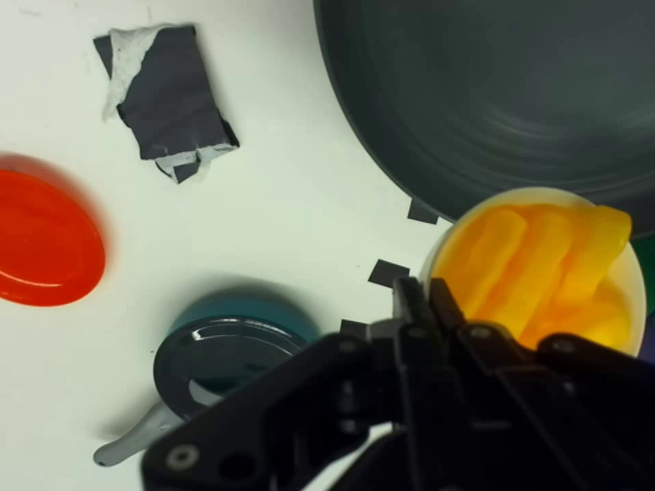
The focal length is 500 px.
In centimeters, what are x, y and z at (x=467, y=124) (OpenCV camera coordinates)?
(7.2, -6.2, 25.7)

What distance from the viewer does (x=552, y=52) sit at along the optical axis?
24.0cm

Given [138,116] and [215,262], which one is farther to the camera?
[215,262]

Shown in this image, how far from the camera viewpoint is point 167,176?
27.7 cm

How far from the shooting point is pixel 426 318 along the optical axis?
138 mm

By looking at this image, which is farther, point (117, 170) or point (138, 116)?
point (117, 170)

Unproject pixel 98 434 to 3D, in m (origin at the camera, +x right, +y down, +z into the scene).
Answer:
(-0.184, 0.152, 0.400)

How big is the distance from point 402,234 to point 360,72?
0.338 feet

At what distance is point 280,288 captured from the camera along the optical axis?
1.048 feet

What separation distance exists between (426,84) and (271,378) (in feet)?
0.609

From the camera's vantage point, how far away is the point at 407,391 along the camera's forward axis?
0.097 meters

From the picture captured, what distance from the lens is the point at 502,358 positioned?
11.5cm

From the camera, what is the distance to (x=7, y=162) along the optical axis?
0.908ft

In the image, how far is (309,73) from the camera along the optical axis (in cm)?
25.0

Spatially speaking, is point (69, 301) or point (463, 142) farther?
point (69, 301)

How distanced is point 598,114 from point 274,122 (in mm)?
165

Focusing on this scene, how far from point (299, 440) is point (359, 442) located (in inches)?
1.00

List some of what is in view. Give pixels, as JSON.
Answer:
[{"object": "white bowl", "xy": [636, 299]}]
